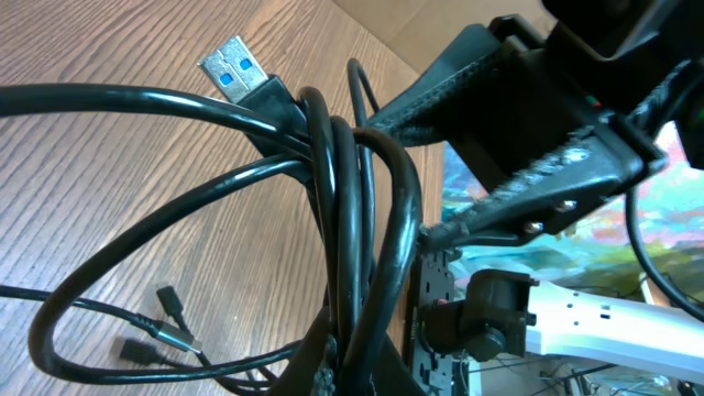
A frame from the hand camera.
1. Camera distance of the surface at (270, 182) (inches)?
17.9 inches
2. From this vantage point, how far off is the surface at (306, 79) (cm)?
56.9 centimeters
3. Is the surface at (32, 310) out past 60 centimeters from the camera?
no
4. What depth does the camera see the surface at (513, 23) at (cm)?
17.4 centimeters
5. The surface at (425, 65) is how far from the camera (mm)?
775 millimeters
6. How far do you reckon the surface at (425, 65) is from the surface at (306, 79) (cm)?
32.5 centimeters
